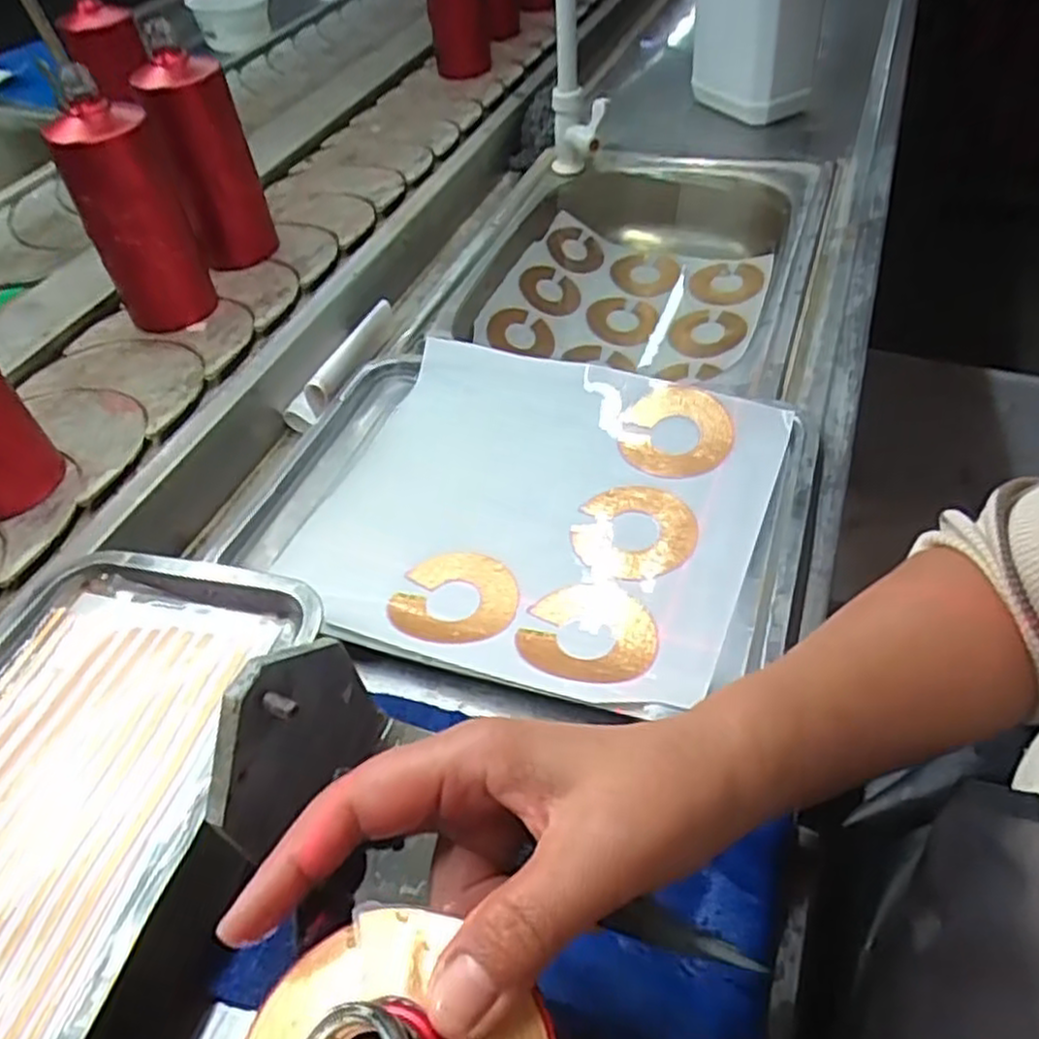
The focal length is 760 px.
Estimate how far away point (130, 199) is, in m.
0.63
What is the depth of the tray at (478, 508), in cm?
52.9
